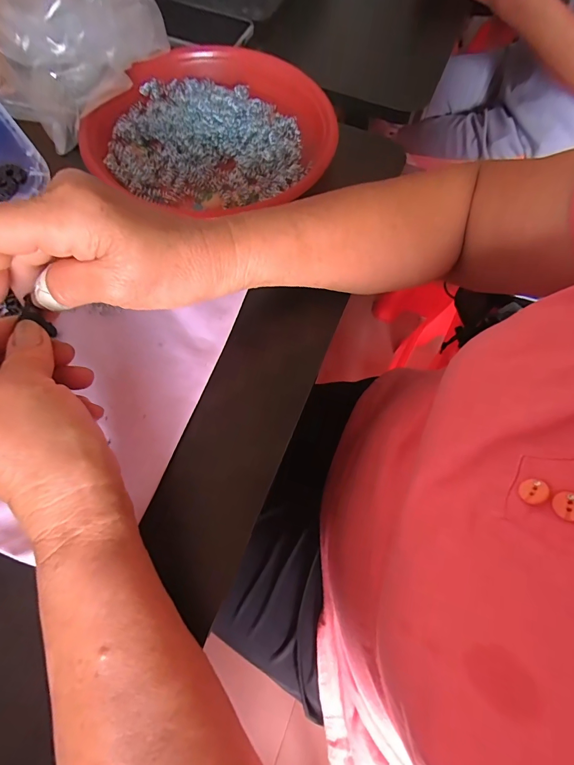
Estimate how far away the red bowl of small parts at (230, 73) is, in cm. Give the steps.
Endpoints: (78, 131), (338, 131)
Actual size ≈ 25.6 cm
Size in the image = 338 - 78 = 260 px
Focal length ≈ 360 px
Depth = focal length · actual size / size in the image = 360 · 25.6 / 260 = 35.4 cm
